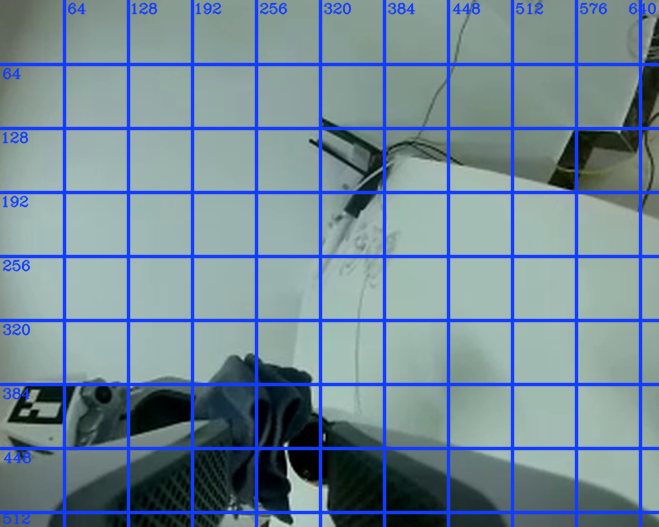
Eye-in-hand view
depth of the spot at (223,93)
The camera is 0.921 meters from the spot at (223,93).
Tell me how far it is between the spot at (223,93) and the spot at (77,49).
Around 0.654 meters.
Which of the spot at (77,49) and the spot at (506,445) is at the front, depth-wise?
It's the spot at (506,445).
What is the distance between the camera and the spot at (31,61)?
About 0.772 meters from the camera.
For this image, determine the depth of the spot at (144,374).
Estimated at 1.275 meters.
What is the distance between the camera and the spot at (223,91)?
0.919 meters.
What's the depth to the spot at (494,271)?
It's about 0.275 meters away.
